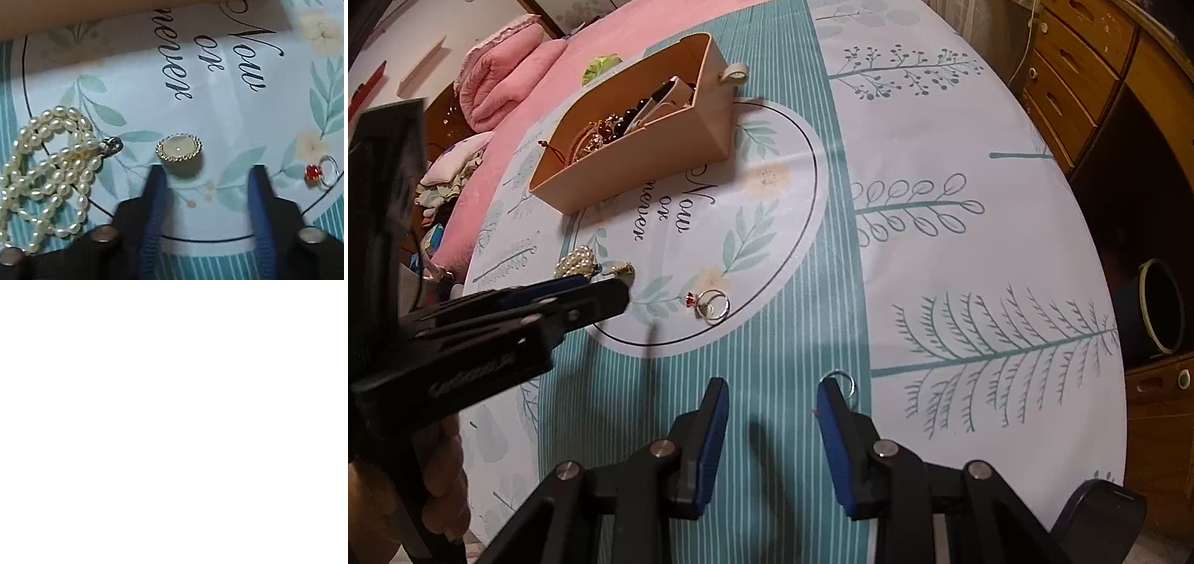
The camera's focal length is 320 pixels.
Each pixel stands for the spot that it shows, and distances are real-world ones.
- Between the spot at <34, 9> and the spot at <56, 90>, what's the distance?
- 3.9 centimetres
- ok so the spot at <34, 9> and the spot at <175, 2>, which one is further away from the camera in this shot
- the spot at <175, 2>
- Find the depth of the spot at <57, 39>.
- 14.6 centimetres
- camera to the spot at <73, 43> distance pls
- 14.7 centimetres
